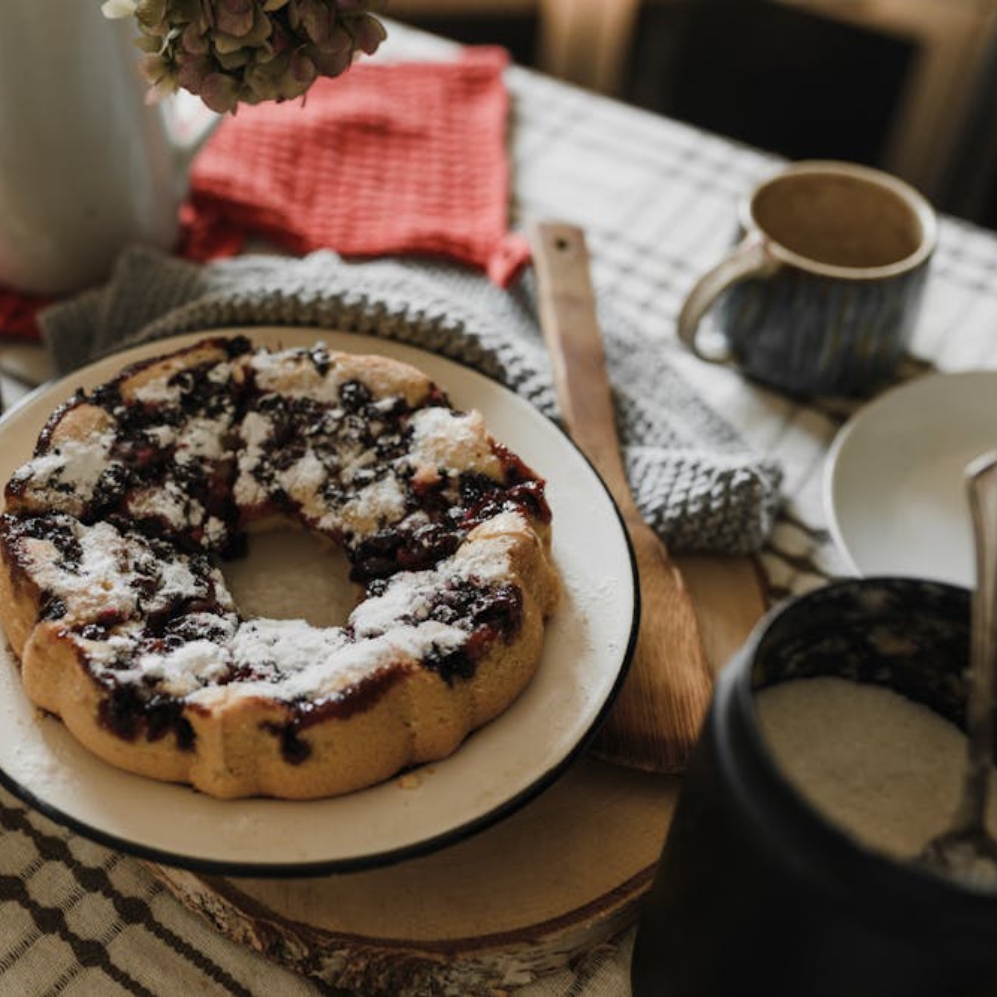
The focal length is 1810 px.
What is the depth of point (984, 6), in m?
1.274
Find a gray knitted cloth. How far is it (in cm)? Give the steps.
Position in the image: (470, 334)
Edge pixels: (123, 262), (775, 465)
Span in pixels = √((775 − 123)² + (465 − 262)²) = 683 px
Physical span ≈ 31.0 cm
Distance from the camera = focal length × physical span / span in pixels = 1810 × 31.0 / 683 = 82.2 cm
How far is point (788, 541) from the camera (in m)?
0.802
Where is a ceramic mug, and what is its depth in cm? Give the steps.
Position in the image: (818, 280)
Edge pixels: (737, 366), (911, 187)
Span in pixels = √((911 − 737)² + (366 − 187)²) = 250 px
Physical span ≈ 11.6 cm
Distance from the camera = focal length × physical span / span in pixels = 1810 × 11.6 / 250 = 84.0 cm
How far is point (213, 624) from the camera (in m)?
0.676
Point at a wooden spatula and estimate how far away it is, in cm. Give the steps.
Position in the image: (665, 598)
Edge pixels: (549, 221), (679, 769)
Span in pixels = √((679 − 549)² + (769 − 221)²) = 563 px
Physical span ≈ 22.9 cm
Distance from the camera = focal length × physical span / span in pixels = 1810 × 22.9 / 563 = 73.6 cm
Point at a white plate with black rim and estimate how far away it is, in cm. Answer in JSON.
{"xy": [286, 824], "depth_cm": 63.5}
